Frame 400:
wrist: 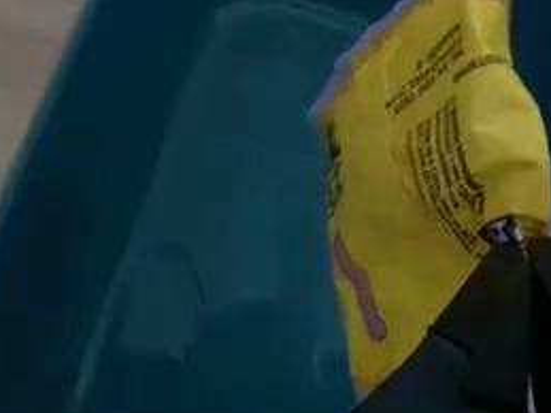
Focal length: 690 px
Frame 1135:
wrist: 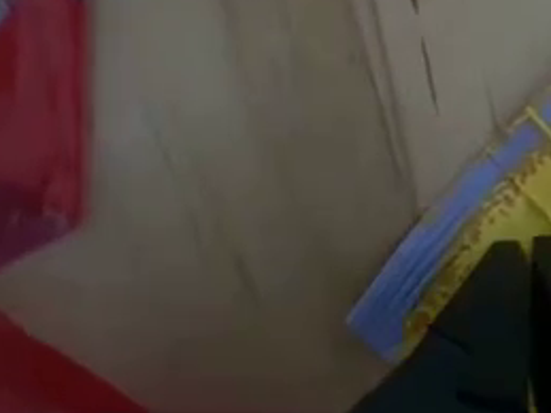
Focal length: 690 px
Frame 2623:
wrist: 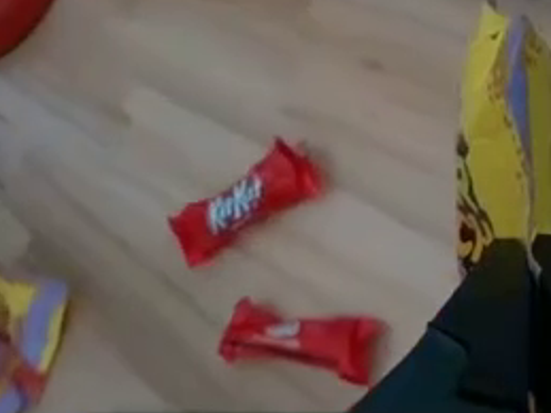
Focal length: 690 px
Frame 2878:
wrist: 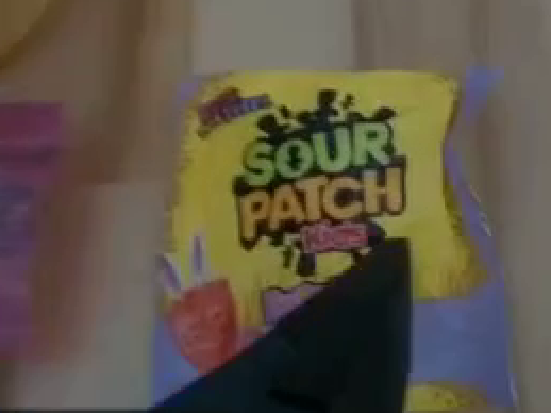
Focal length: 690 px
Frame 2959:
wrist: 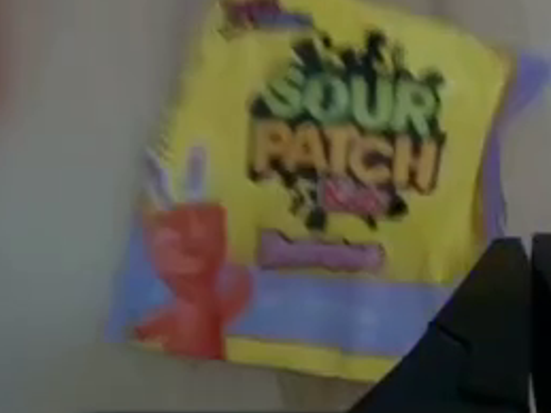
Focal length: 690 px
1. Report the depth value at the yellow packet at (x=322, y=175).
Its depth is about 14 cm.
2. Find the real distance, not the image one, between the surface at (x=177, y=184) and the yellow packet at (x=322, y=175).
My estimate is 3 cm.
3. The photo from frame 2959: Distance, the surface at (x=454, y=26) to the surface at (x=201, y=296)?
The distance is about 8 cm.
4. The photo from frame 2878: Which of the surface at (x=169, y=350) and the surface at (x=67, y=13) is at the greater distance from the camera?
The surface at (x=67, y=13) is the more distant one.
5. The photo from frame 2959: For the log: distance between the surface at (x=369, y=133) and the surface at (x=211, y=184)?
I get 3 cm.
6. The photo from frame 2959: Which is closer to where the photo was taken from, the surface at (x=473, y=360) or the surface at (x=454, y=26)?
The surface at (x=473, y=360) is closest.
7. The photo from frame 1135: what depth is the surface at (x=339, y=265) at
11 cm.
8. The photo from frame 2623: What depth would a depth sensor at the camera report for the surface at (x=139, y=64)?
48 cm from the camera.
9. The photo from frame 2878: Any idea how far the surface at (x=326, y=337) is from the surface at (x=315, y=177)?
About 8 cm, straight-line.
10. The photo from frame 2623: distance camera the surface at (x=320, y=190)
It's about 37 cm away.
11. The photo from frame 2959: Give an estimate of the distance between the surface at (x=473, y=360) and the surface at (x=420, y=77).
About 9 cm, straight-line.
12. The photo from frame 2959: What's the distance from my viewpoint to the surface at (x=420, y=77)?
Close to 14 cm.
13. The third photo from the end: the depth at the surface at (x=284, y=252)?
Depth: 37 cm.
